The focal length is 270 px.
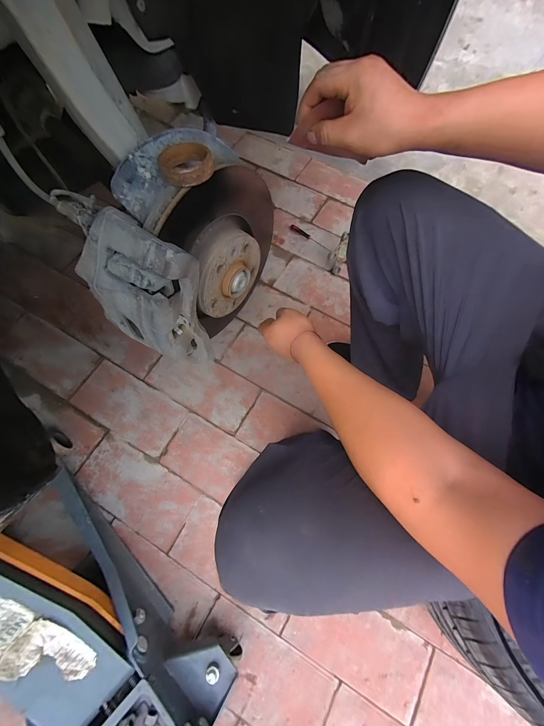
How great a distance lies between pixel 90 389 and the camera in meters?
0.756

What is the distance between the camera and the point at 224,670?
19.77 inches

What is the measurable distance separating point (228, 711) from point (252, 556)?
2.157ft

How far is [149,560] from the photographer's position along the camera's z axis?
0.636m

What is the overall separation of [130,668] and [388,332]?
737 millimetres

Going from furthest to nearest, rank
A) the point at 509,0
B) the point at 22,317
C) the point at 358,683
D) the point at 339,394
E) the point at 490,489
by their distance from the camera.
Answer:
the point at 509,0 → the point at 22,317 → the point at 358,683 → the point at 339,394 → the point at 490,489

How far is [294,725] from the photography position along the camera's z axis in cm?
55.1

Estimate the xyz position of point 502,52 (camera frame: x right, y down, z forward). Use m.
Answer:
(0.949, -1.276, 1.121)

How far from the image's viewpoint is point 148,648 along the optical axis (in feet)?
1.635

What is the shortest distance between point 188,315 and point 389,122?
32.9 centimetres

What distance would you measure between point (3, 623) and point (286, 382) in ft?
2.207

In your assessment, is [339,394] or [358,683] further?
[358,683]

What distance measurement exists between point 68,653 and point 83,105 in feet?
2.637

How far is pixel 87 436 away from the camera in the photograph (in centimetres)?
71.9

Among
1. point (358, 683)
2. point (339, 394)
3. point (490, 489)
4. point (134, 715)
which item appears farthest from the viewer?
point (358, 683)

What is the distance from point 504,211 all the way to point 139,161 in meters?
1.267

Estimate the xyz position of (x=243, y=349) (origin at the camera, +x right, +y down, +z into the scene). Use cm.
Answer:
(-8.2, -4.0, 79.7)

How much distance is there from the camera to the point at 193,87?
0.567 meters

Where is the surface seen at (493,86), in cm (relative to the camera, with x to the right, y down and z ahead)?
(21.0, -26.2, 26.0)

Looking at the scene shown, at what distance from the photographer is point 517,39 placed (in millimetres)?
1120

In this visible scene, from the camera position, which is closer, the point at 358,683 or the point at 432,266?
the point at 432,266

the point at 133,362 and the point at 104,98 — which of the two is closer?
the point at 104,98

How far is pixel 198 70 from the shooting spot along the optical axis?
0.523m
